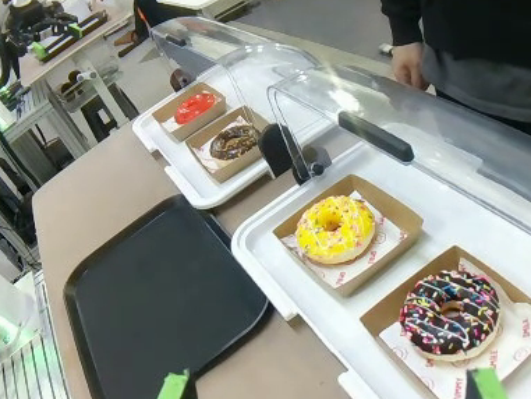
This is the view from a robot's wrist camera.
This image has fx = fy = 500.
1. I'm wondering whether the donut at x=452, y=307 is less wide than 6 cm. (yes/no)
No
2. Give me the range from the camera to the black tray at x=163, y=300. No need to be exact.
65 cm
